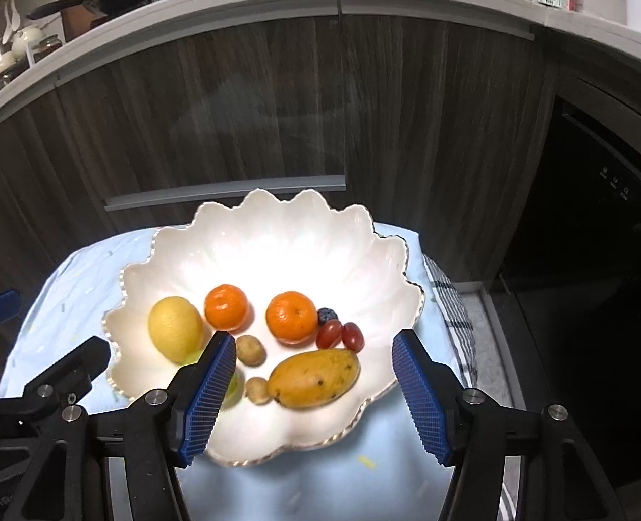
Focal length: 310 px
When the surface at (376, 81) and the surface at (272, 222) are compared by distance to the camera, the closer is the surface at (272, 222).
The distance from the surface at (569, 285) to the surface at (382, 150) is forty-four centimetres.
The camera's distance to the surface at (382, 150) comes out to fifty-five centimetres.
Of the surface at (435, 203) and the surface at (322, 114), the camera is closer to the surface at (322, 114).
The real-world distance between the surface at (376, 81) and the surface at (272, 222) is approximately thirty-one centimetres.
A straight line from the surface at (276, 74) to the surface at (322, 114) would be eleven centimetres long.
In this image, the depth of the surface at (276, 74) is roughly forty-five centimetres.
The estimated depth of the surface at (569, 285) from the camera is forty-five centimetres.
